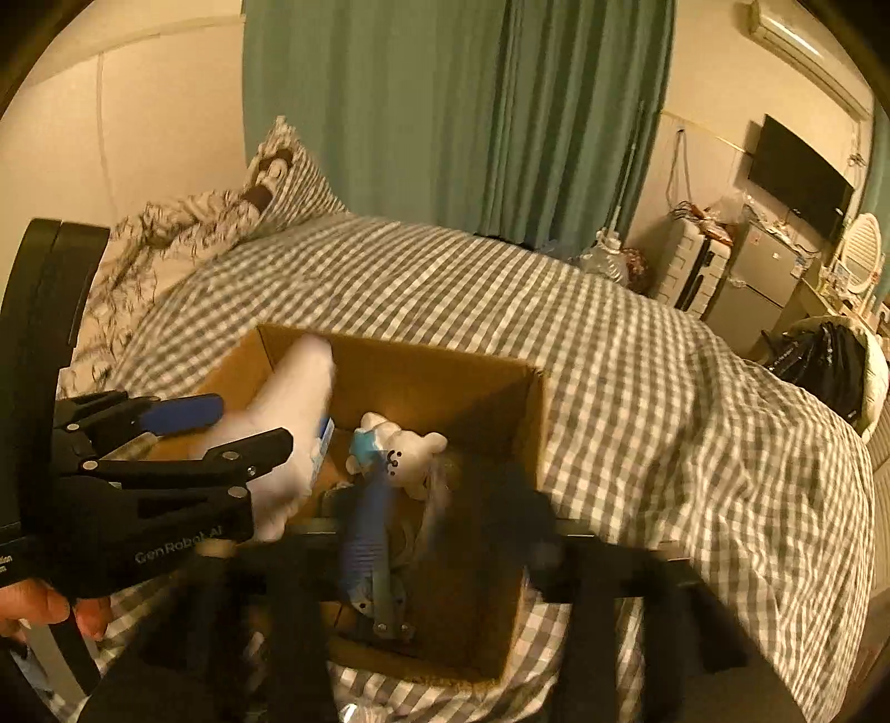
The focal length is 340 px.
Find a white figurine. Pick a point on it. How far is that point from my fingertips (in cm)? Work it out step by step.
Where the fingertips would meet: at (447, 467), depth ≈ 12.9 cm
White figurine: at (409, 452), depth ≈ 24.2 cm
Forward = object depth - fingertip depth = 24.2 - 12.9 = 11.3 cm
Right of the fingertips ≈ -2.6 cm
Down from the fingertips ≈ 2.1 cm
Distance = √(forward² + right² + down²) = √(11.3² + (-2.6)² + 2.1²) = 11.8 cm
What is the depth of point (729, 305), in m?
1.244
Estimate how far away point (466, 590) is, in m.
0.203
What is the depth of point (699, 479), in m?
0.224
